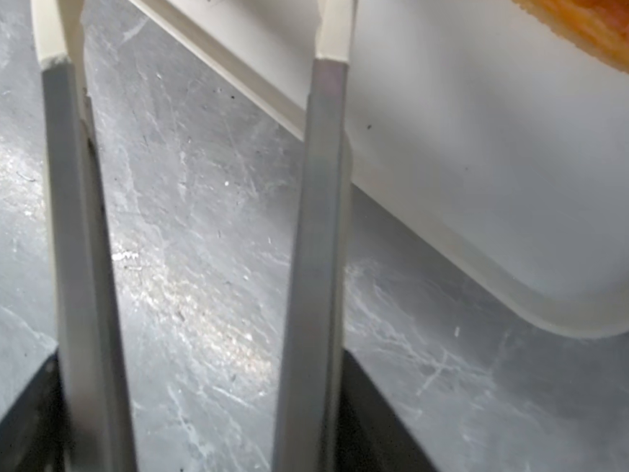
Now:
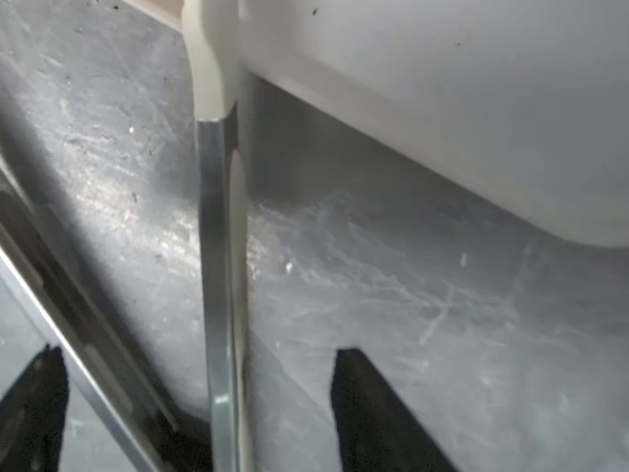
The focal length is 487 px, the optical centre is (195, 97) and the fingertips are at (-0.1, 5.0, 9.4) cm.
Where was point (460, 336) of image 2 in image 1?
[448, 394]
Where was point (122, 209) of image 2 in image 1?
[208, 239]
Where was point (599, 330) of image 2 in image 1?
[558, 412]
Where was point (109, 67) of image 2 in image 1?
[219, 136]
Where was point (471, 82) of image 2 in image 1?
[474, 196]
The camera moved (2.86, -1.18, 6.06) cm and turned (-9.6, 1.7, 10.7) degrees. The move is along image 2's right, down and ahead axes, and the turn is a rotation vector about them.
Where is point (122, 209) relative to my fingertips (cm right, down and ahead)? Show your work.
Match in image 1: (208, 239)
Lens distortion: small
Without the rotation = (208, 239) rotated by (9.6, -1.7, -10.7) degrees = (211, 151)
Shift in x = 211 - 122 = 89 px
Pixels from centre = 211 - 195 = 16 px
Depth = (focal length * move right - pixels from centre * move ahead) / shift = (487 * 2.86 - 16 * 6.06) / 89 = (1392.82 - 96.96) / 89 = 1295.86 / 89 = 14.6 cm
Right of the camera: about -2.2 cm
Down from the camera: about 3.1 cm
Offset = (right, down, depth) - fingertips = (-2.2, 3.1, 14.6) - (-0.1, 5.0, 9.4) = (-2.1, -1.9, 5.2) cm
Between the fingers? no
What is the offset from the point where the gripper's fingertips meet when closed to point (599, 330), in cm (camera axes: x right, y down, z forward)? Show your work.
Match in image 1: (558, 412)
Lens distortion: small, but non-square pixels can throw off triangulation
Depth by eye: about 14.5 cm
Right of the camera: about 12.0 cm
Down from the camera: about 6.5 cm
Offset = (right, down, depth) - fingertips = (12.0, 6.5, 14.5) - (-0.1, 5.0, 9.4) = (12.1, 1.5, 5.1) cm
Between the fingers? no
